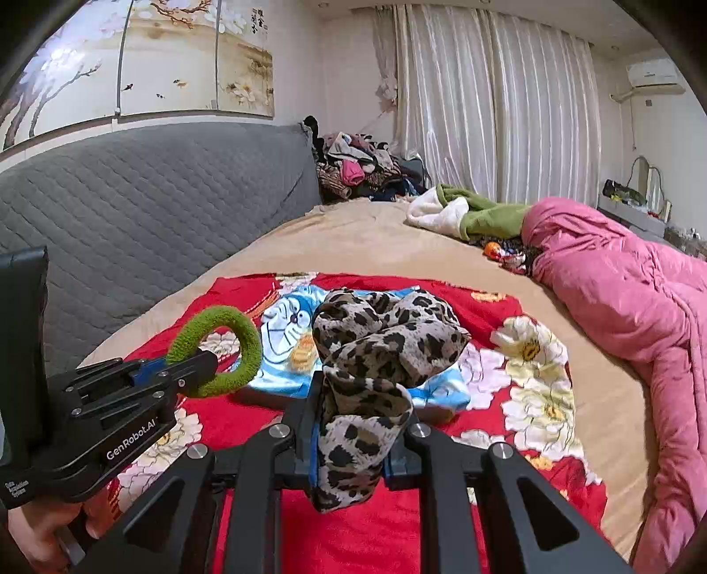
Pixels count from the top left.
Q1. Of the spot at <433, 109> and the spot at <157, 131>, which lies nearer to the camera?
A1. spot at <157, 131>

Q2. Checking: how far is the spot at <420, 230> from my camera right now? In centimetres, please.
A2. 108

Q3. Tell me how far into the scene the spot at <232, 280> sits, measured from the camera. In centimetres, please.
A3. 73

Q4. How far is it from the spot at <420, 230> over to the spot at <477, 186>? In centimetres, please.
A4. 163

